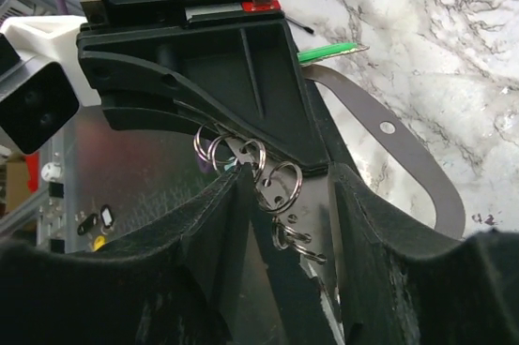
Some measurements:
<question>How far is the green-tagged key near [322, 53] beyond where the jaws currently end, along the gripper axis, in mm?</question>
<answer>92 millimetres</answer>
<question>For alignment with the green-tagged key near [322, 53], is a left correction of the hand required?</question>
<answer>no</answer>
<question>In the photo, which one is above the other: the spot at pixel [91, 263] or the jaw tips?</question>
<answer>the jaw tips</answer>
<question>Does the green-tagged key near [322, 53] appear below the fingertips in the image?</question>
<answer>no</answer>
